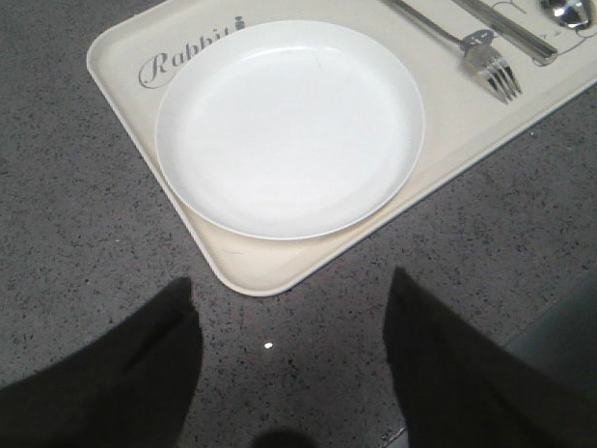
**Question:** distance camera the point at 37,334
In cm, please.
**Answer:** 28.7 centimeters

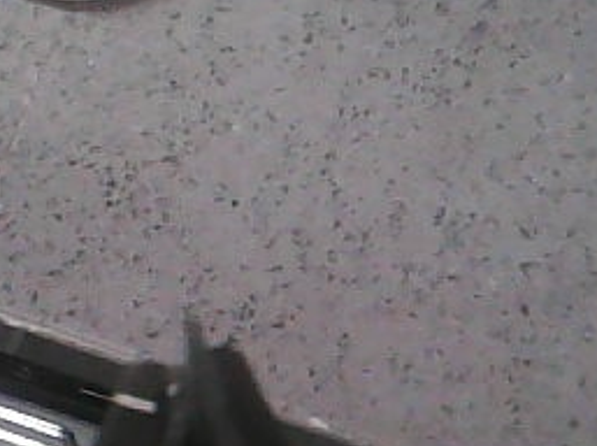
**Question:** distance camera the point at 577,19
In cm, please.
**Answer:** 32.2 centimeters

